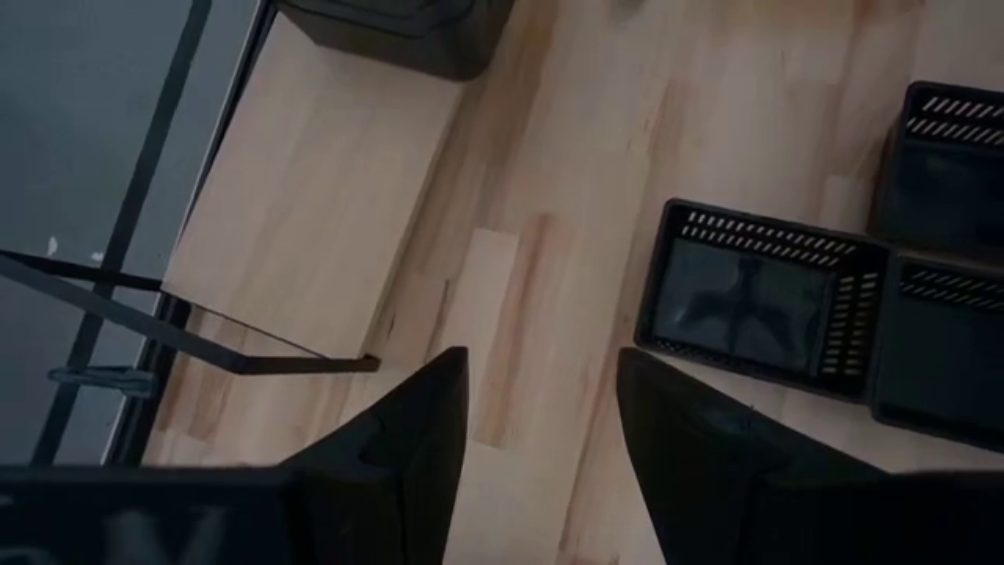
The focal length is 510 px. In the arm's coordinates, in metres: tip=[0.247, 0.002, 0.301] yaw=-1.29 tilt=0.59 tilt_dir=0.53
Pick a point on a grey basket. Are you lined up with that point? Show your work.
Grey basket: at (392, 24)
Where the gripper would land: (584, 395)
Gap right in the image ≈ -0.121 m
Gap up in the image ≈ 0.256 m
Image right, in the arm's axes = (cos(yaw), sin(yaw)) = (cos(-1.29), sin(-1.29)) = (0.277, -0.961)
Image up, in the arm's axes = (-sin(yaw), cos(yaw)) = (0.961, 0.277)
Move = gap right × image right + gap up × image up = -0.121 × (0.277, -0.961) + 0.256 × (0.961, 0.277) = (0.212, 0.187) m
Goal = tip + move = (0.247, 0.002) + (0.212, 0.187) = (0.459, 0.189) m
Length of the move = √(0.212² + 0.187²) = 0.283 m
Lined up (within 0.02 m)? 0.283 ≥ 0.02, so no
